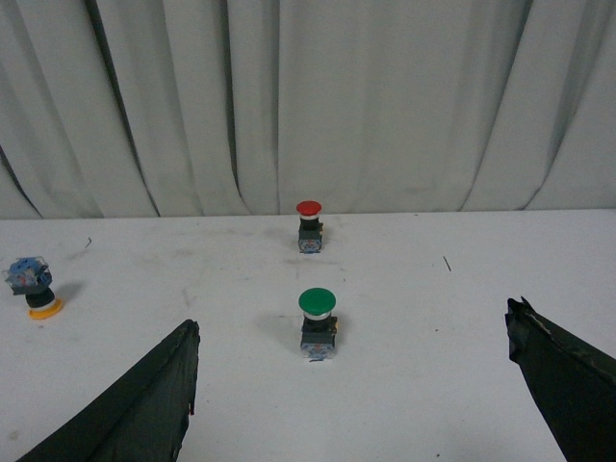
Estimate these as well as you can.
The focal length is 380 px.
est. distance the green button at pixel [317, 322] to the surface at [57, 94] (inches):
20.7
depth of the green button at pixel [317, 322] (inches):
15.5
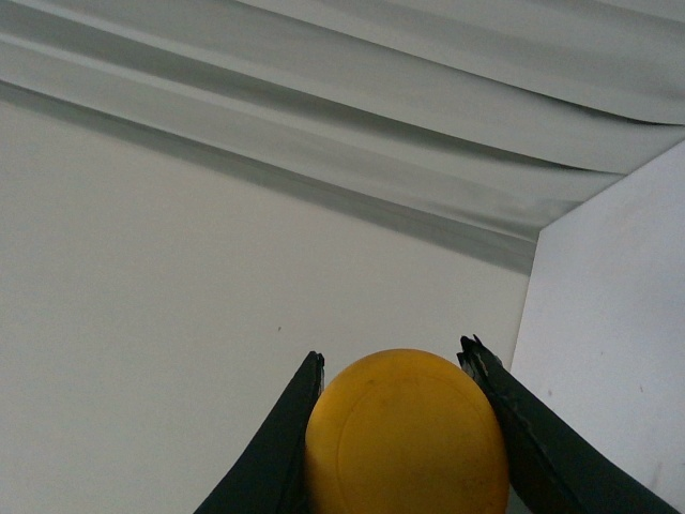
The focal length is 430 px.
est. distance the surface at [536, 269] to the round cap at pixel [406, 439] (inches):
30.7
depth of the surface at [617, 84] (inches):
16.7
